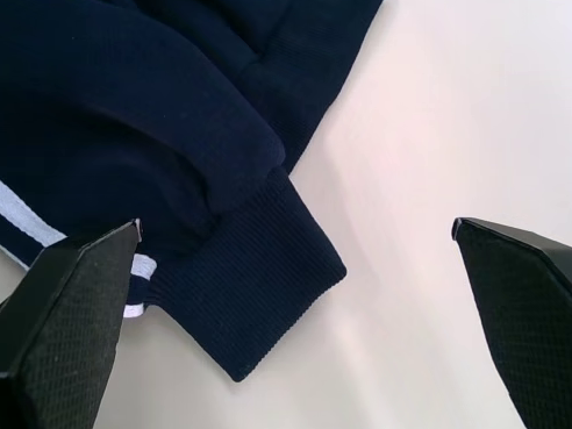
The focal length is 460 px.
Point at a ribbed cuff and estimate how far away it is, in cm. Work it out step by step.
Pixel: (237, 293)
Endpoints: (190, 333), (308, 211)
Size in the image = sqrt((308 - 190)^2 + (333 - 211)^2) = 170 px
Physical size ≈ 5.4 cm
Distance = focal length * physical size / size in the image = 460 * 5.4 / 170 = 14.6 cm
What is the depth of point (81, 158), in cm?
14.5
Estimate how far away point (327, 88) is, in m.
0.193
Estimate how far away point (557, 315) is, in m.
0.068
